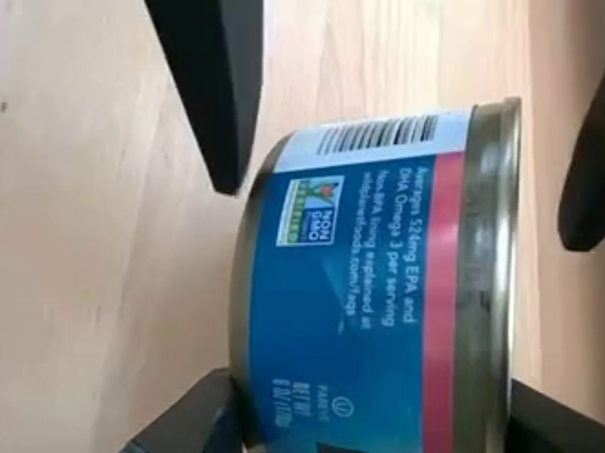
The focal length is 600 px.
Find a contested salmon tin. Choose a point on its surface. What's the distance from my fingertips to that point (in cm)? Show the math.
Where the fingertips would meet: pixel (360, 399), depth ≈ 10.9 cm
Contested salmon tin: pixel (371, 316), depth ≈ 8.5 cm
Forward = object depth − fingertip depth = 8.5 − 10.9 = -2.4 cm
Right of the fingertips ≈ -0.1 cm
Down from the fingertips ≈ -1.6 cm
Total distance = √(forward² + right² + down²) = √((-2.4)² + (-0.1)² + (-1.6)²) = 2.9 cm
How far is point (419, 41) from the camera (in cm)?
21.5
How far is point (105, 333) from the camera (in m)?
0.140
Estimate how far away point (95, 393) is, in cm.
13.6
